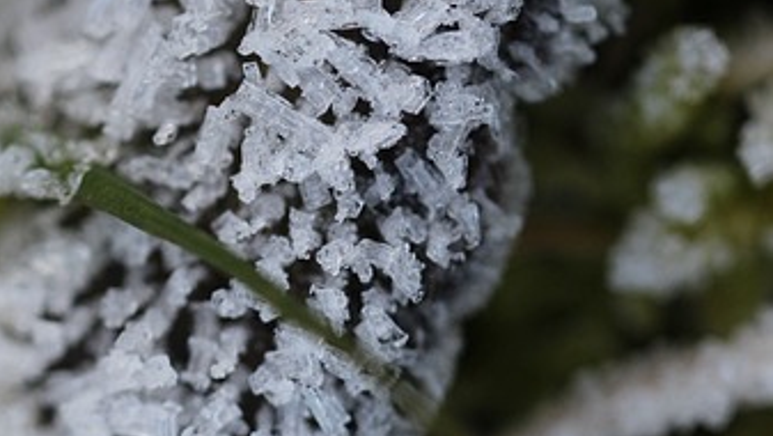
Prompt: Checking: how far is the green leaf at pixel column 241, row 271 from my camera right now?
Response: 0.076m.

